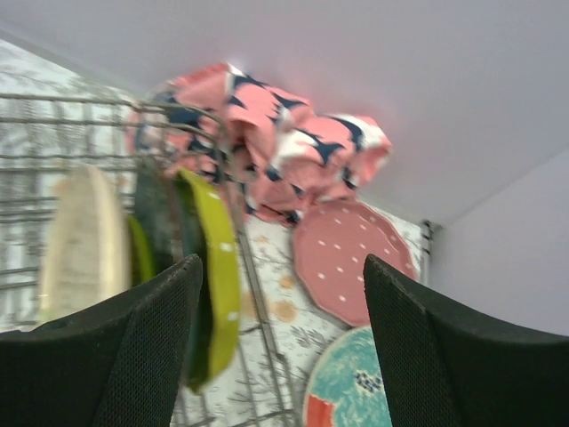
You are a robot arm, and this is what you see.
> Determine if the end effector, advanced 10 cm along its pointing direction, would still be short of the pink dotted plate at (334, 237).
yes
> Do I correct left or right to get aligned with the cream plate at (85, 270)?
left
> Which way is the pink dotted plate at (334, 237) from the fingertips, left or right, and how far?
right: 7.4 cm
> I need to center on the rack at (50, 133). Shift left or right?
left
